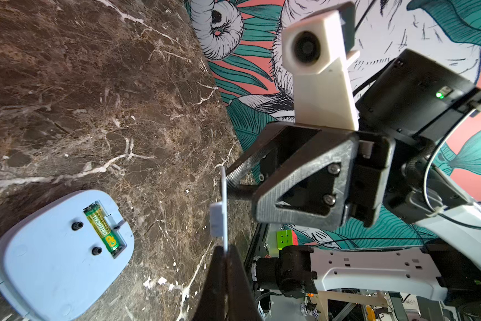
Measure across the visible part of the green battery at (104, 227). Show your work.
Real size ≈ 5.7 cm
Edges: (90, 204), (119, 252)
Size in the image = sqrt((119 - 90)^2 + (252 - 204)^2) = 56 px
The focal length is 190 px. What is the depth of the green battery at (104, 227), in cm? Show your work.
Depth = focal length * real size / size in the image = 190 * 5.7 / 56 = 19.3 cm
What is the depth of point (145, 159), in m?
0.30
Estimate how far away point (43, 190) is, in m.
0.19
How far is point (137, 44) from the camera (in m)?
0.36
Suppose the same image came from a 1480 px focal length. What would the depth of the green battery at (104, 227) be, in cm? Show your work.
Depth = focal length * real size / size in the image = 1480 * 5.7 / 56 = 150.6 cm
